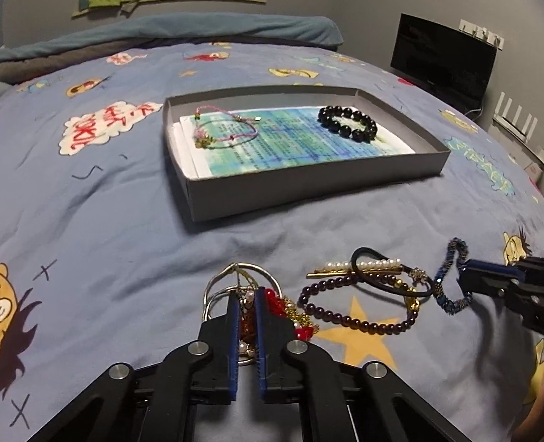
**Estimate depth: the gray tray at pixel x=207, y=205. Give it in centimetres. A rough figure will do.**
Close to 16 cm.

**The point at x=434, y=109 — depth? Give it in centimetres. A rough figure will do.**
Close to 57 cm.

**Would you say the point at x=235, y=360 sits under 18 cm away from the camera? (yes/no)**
Yes

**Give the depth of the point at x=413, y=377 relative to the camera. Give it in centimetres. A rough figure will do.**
About 11 cm from the camera.

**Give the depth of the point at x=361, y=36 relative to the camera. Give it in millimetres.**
Close to 1644 mm.

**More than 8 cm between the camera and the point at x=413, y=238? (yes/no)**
Yes

